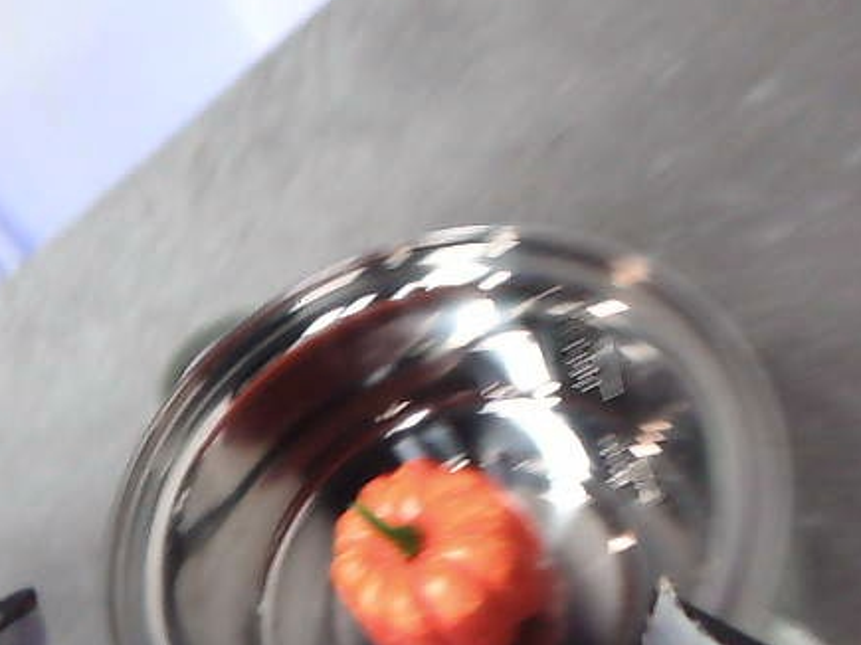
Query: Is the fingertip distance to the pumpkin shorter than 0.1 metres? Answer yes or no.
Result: No.
